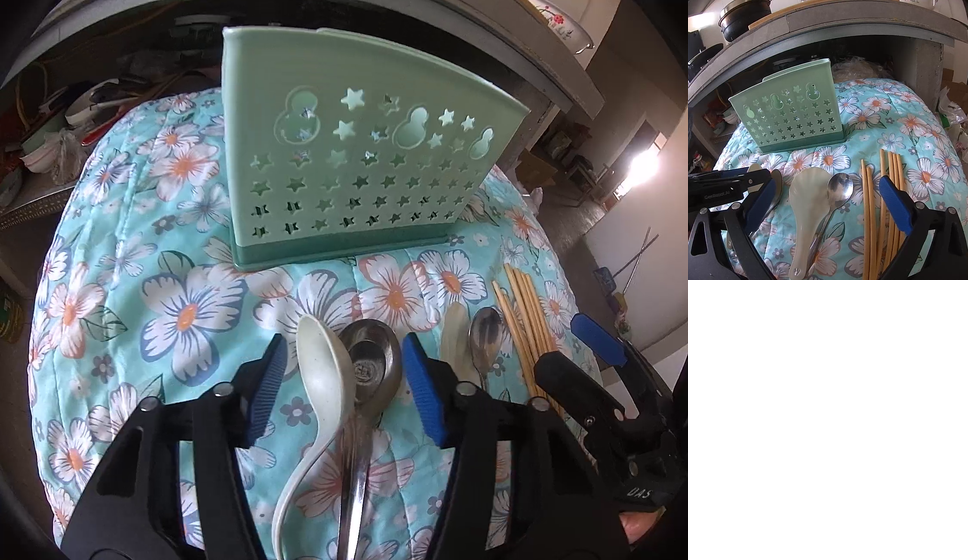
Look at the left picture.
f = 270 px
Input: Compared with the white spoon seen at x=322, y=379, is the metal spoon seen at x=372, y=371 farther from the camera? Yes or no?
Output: yes
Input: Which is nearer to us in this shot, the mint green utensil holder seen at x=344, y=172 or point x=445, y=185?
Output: the mint green utensil holder seen at x=344, y=172
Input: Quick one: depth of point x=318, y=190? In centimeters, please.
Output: 14.0 cm
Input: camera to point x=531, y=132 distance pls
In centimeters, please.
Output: 42.6 cm
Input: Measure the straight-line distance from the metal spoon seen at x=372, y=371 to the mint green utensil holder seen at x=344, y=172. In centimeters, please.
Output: 11.2 cm
